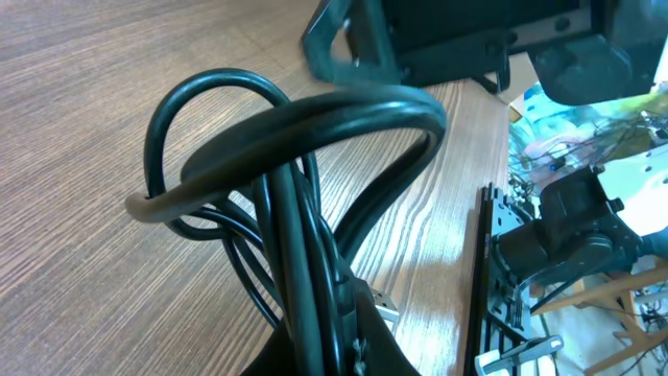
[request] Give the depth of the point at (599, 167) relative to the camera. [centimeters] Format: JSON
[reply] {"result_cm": 34.2}
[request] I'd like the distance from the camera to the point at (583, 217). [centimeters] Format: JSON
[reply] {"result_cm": 33.0}
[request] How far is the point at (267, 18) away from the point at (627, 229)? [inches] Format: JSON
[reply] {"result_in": 20.1}
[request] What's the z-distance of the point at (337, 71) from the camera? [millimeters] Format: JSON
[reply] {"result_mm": 127}
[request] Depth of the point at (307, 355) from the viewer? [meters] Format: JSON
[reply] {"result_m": 0.063}
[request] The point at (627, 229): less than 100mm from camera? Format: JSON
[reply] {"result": false}
